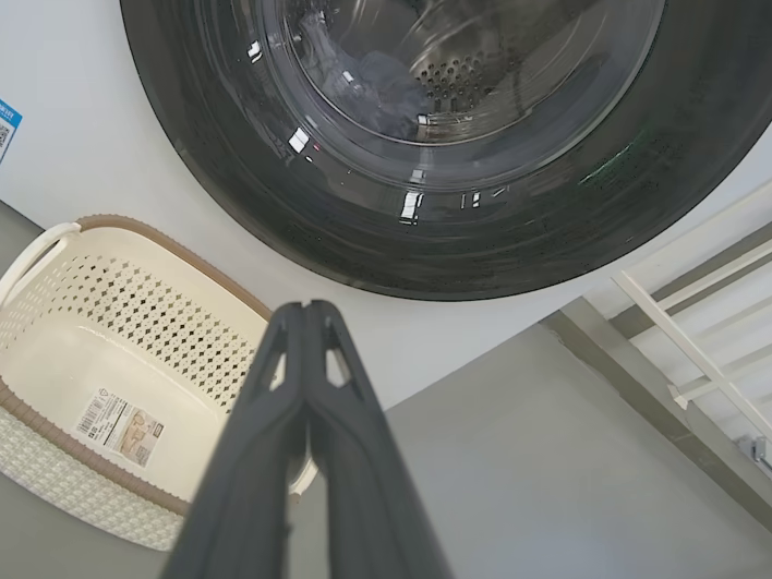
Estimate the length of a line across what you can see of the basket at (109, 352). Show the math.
True span ≈ 23.8 cm
Edge pixels: (45, 500), (161, 234)
Span in the image = √((161 − 45)² + (500 − 234)²) = 290 px
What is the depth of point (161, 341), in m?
0.571
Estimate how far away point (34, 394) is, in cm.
47.7
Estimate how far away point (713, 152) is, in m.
0.364
